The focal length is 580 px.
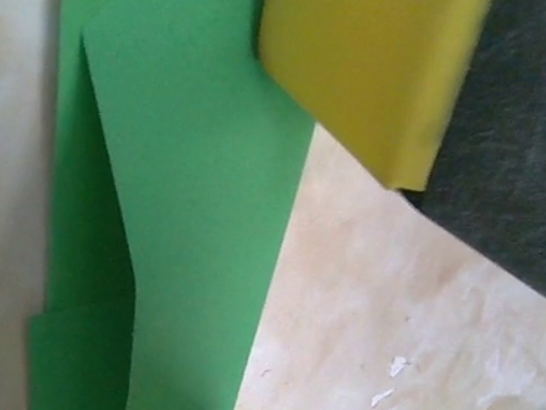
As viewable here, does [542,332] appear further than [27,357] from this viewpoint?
Yes

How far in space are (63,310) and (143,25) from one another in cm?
4.3

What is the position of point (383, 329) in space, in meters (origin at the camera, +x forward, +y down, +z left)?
(0.154, 0.033, -0.030)

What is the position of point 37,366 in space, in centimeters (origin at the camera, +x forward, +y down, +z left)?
(8.2, 2.4, 3.5)

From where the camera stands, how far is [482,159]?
79 millimetres

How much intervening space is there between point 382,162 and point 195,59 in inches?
1.32

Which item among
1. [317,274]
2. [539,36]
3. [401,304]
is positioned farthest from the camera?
[401,304]

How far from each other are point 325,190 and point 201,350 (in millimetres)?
43

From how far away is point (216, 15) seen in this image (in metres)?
0.093

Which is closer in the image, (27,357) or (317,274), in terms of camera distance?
(27,357)

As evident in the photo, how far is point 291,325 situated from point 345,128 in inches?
2.13

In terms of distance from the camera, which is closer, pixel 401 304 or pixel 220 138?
pixel 220 138

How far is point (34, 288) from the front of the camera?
0.265 feet

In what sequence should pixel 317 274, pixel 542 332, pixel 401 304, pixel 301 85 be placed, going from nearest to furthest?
pixel 301 85, pixel 317 274, pixel 401 304, pixel 542 332

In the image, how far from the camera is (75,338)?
0.283 ft

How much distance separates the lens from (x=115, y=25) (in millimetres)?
82

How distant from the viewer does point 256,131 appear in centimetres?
10.3

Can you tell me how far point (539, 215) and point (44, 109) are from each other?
6.8cm

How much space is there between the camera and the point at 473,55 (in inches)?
2.92

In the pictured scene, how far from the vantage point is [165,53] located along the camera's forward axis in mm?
88

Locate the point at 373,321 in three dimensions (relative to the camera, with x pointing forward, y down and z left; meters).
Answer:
(0.149, 0.030, -0.026)

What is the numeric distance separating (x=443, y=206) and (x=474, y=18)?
2.4 centimetres

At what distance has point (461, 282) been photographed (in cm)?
18.1
